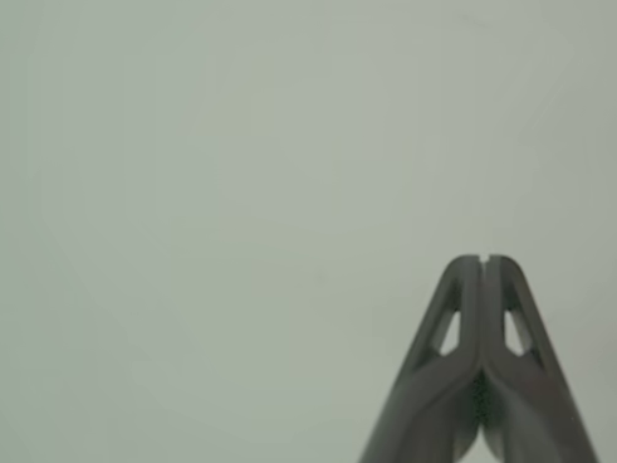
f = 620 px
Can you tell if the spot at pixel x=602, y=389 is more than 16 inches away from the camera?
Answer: yes
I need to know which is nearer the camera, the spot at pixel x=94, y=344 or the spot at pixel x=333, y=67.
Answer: the spot at pixel x=333, y=67
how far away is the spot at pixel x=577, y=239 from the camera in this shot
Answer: 23.2 inches
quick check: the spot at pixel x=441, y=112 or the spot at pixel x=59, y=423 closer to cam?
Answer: the spot at pixel x=441, y=112
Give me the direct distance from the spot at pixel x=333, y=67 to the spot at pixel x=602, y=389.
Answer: 18.9 inches
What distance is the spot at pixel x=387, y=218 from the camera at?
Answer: 24.4 inches
